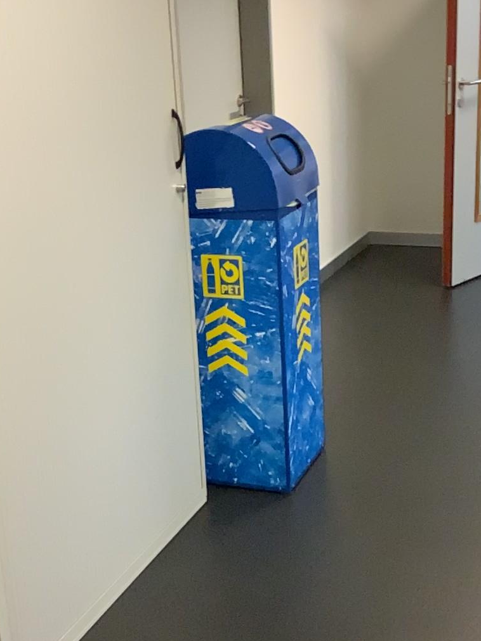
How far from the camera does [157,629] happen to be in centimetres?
240

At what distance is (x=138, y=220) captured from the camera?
2.52m

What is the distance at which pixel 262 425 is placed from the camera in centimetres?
304

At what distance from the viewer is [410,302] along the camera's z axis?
191 inches

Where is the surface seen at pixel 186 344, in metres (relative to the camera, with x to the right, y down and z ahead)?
(-0.15, 0.07, 2.84)

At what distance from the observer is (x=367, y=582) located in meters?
2.55

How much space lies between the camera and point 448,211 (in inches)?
195

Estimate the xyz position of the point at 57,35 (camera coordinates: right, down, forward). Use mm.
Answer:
(-377, -590, 2127)

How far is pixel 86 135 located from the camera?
2260 millimetres

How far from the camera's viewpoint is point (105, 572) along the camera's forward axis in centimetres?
249

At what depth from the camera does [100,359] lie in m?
2.40

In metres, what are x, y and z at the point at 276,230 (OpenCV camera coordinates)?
(0.11, -0.26, 2.96)

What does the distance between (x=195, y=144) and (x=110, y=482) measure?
0.93 metres
